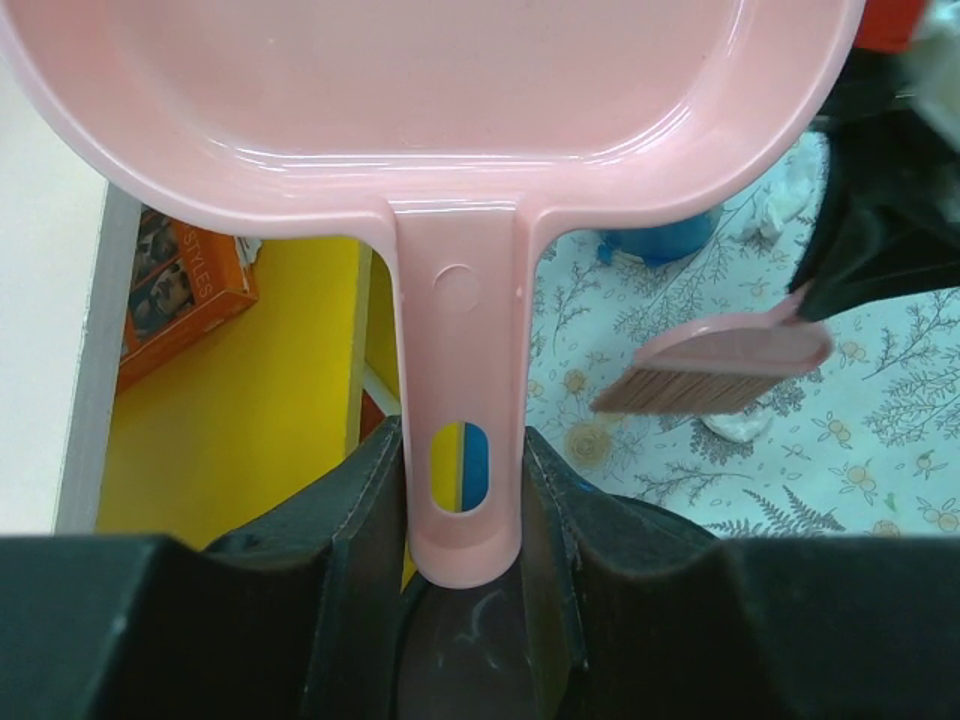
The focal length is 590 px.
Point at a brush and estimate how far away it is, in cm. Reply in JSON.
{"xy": [708, 366], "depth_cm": 33.3}
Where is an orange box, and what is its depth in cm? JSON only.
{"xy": [191, 281], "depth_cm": 28.2}
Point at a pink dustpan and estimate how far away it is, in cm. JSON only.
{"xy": [452, 134], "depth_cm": 12.3}
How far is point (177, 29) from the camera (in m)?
0.108
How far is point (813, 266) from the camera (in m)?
0.265
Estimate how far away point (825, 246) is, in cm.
25.3
